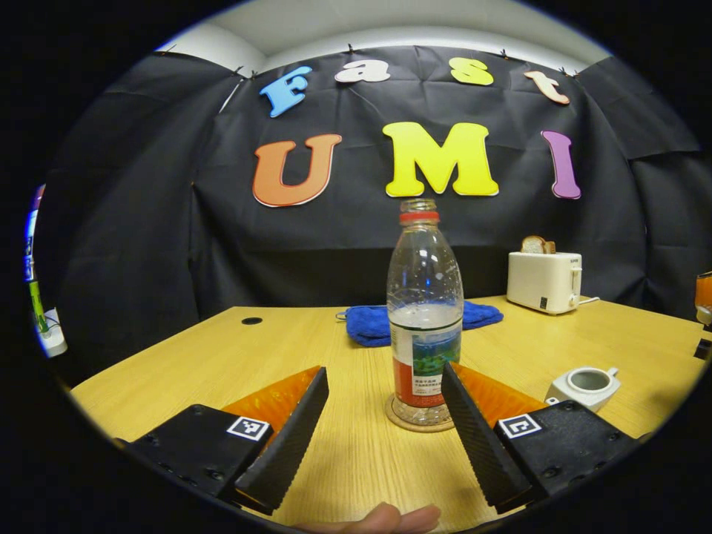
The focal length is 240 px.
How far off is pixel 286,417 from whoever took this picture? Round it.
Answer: It's roughly 8 centimeters from the lens.
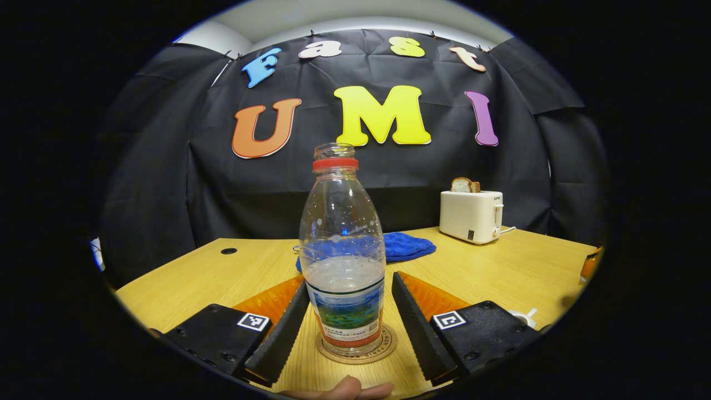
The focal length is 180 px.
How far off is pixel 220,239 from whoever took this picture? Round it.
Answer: It's roughly 49 centimeters from the lens.
